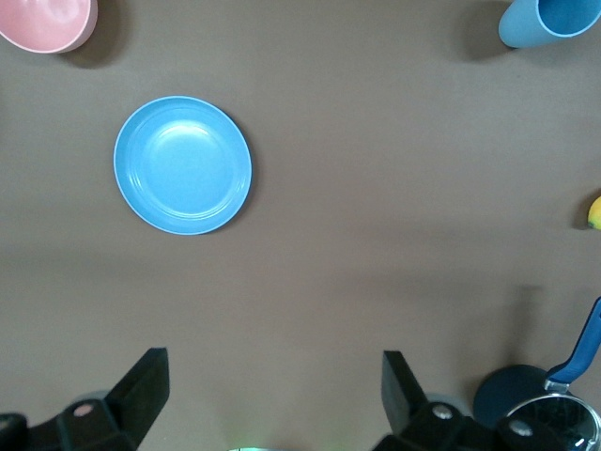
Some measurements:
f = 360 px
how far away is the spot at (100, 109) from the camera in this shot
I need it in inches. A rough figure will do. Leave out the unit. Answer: 21
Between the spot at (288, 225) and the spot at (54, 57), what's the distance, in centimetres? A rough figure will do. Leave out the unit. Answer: 41
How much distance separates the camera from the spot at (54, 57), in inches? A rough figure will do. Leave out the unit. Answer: 20
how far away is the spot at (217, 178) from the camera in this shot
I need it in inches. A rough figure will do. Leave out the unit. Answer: 21
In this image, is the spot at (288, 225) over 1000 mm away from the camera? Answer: No
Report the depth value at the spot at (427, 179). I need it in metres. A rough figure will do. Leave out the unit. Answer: 0.55
